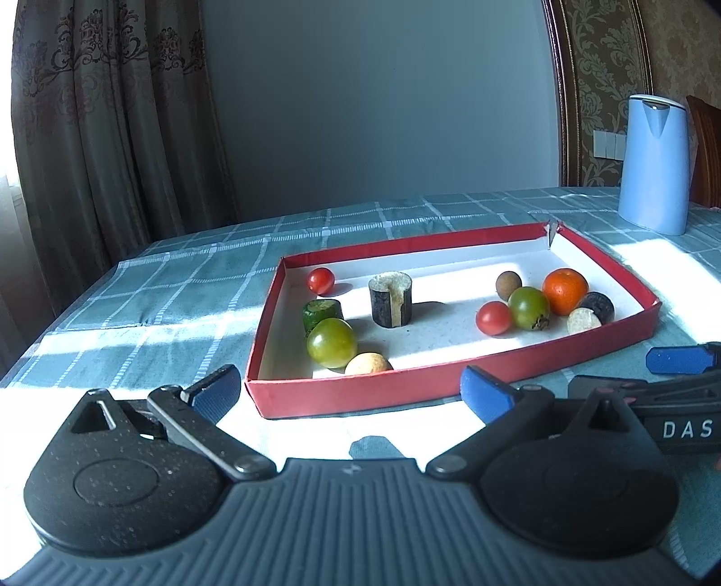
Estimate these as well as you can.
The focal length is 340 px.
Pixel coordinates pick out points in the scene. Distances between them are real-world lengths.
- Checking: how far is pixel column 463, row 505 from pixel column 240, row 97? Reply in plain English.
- ~134.1 centimeters
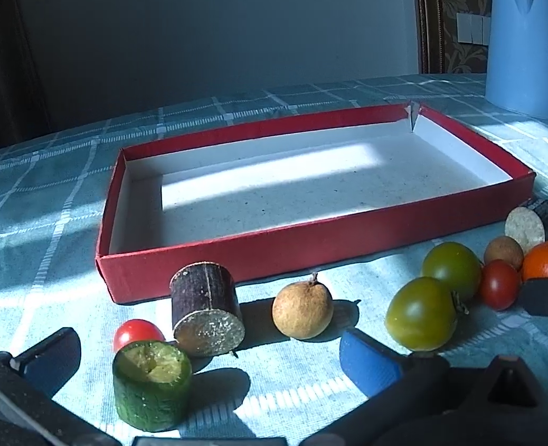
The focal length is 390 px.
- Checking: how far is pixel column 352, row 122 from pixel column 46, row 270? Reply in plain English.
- ~32.0 centimeters
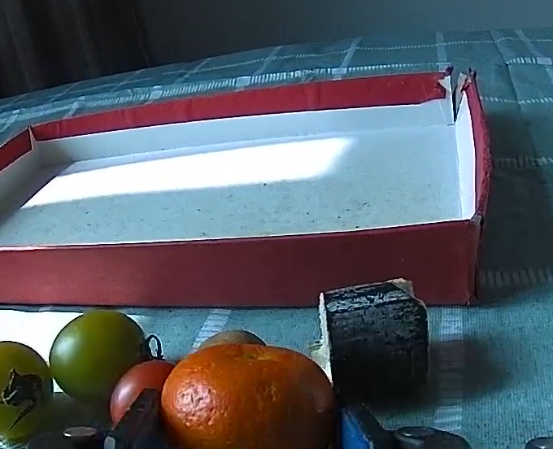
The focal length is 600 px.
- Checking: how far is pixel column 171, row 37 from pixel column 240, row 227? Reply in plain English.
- ~120.2 centimeters
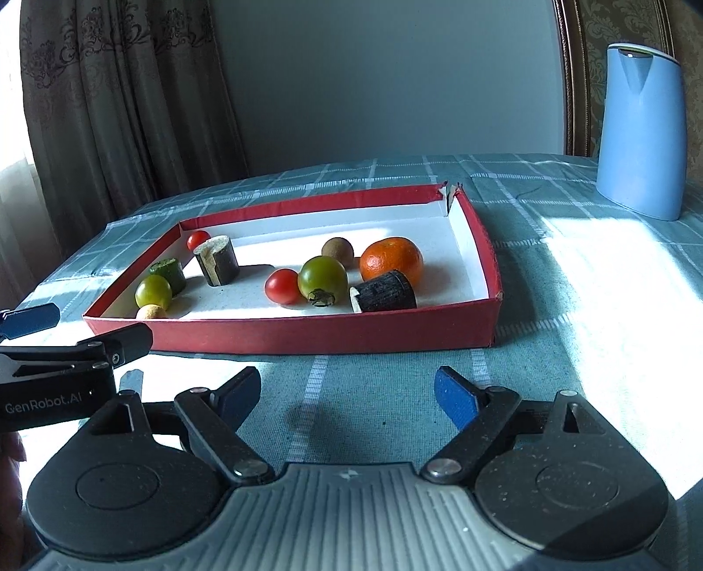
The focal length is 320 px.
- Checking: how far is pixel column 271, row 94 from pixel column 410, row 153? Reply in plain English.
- ~57.7 centimeters
